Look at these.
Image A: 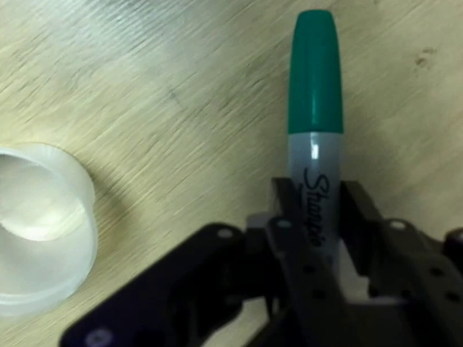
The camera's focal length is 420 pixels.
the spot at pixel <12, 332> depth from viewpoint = 367 millimeters.
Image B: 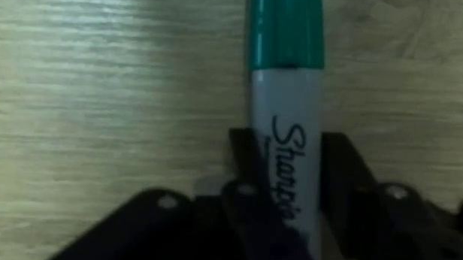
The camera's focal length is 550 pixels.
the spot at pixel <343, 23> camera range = 186 millimeters.
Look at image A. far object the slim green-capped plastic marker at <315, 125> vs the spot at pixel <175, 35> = The spot at pixel <175, 35>.
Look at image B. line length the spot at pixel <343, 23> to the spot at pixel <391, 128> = 38 millimeters.
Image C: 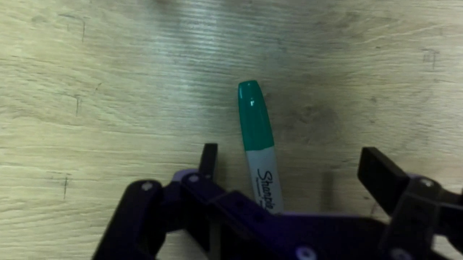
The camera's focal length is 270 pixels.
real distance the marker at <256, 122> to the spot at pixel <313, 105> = 53 millimeters.
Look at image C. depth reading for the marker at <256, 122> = 193 millimeters.
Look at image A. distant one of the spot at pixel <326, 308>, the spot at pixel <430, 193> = The spot at pixel <430, 193>.
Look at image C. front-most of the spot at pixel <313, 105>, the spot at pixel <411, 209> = The spot at pixel <411, 209>.
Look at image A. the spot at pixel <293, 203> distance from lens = 144 millimeters.
